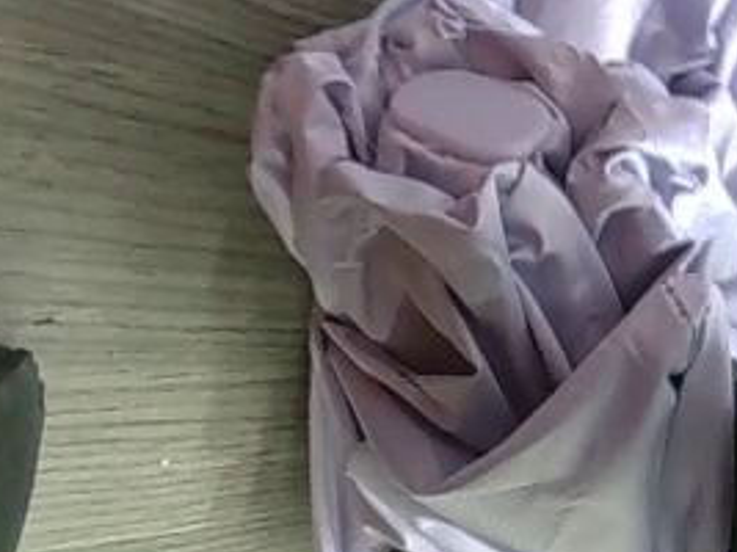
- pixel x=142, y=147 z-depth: 15.9 cm
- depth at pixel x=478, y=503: 14.0 cm
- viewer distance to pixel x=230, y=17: 16.0 cm
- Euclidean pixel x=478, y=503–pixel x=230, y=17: 7.9 cm
